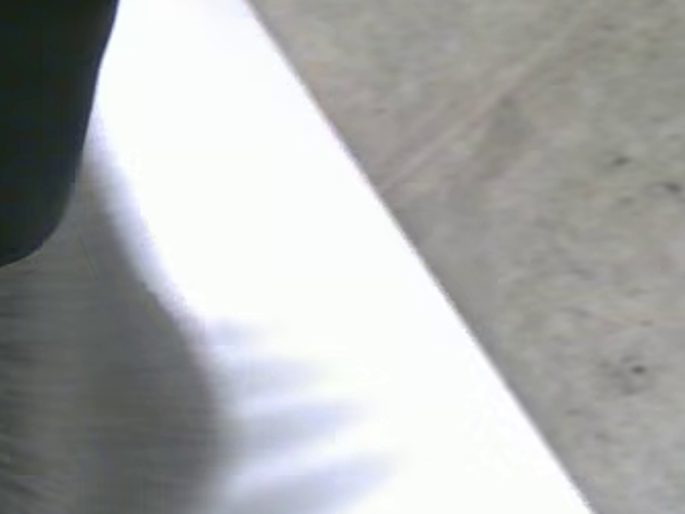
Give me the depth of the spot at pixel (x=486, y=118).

Roughly 55.7 cm.

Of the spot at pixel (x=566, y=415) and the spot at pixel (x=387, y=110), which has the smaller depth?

The spot at pixel (x=566, y=415).

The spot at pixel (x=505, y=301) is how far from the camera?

Roughly 54.4 cm.

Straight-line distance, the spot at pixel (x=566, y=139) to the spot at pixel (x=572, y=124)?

Roughly 1.1 cm.

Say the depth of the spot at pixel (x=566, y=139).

Roughly 52.6 cm.

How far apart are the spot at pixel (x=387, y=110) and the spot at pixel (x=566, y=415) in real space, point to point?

Roughly 25.4 cm.

